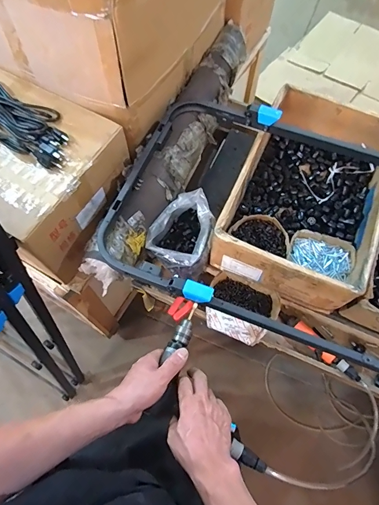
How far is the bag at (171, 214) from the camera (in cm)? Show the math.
Edge pixels: (196, 189), (196, 280)
True size ~ 23.0 cm
Apparent size = 280 - 189 = 91 px
Focal length ~ 340 px
Distance from the camera = focal length * true size / apparent size = 340 * 23.0 / 91 = 85.9 cm
